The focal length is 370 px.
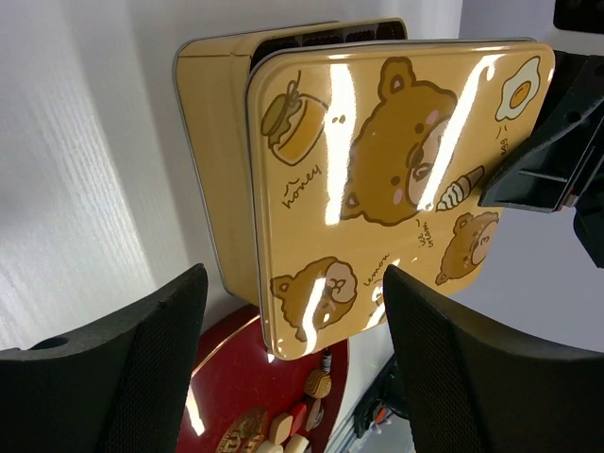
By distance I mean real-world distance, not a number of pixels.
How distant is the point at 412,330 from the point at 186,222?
0.168 metres

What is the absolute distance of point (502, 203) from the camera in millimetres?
233

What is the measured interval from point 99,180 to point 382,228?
15.1 cm

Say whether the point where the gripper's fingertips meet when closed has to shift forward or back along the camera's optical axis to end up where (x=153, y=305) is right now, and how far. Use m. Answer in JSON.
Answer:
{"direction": "back", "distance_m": 0.051}

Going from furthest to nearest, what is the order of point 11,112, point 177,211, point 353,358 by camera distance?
point 353,358, point 177,211, point 11,112

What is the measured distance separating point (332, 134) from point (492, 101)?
101mm

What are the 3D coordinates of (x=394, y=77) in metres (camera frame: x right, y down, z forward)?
(0.041, -0.067, 0.164)

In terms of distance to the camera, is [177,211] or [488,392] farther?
[177,211]

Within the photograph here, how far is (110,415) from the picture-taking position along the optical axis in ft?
0.231

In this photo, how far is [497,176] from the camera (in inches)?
8.72

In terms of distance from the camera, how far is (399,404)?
614 millimetres

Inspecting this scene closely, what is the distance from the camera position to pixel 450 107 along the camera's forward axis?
18.8 cm

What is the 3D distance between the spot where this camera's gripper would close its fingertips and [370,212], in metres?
0.069

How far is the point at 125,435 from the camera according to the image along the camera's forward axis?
7.7 cm

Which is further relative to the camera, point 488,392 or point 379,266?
point 379,266

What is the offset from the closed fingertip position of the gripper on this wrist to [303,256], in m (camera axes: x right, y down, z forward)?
(0.004, -0.004, 0.042)

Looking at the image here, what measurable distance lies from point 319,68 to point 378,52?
0.096ft

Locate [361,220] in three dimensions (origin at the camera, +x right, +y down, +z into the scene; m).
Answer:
(0.031, -0.004, 0.198)

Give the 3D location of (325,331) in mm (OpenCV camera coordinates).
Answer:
(14, 64, 229)

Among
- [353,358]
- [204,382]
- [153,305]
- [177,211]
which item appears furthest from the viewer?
[353,358]

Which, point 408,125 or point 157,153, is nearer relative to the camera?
point 408,125

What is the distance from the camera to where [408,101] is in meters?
0.174

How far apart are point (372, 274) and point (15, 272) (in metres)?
0.182

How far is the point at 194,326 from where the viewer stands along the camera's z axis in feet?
0.408

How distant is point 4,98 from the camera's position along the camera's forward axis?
14.8 centimetres

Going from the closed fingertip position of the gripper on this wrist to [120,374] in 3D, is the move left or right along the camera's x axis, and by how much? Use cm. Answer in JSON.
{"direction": "left", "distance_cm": 3.3}
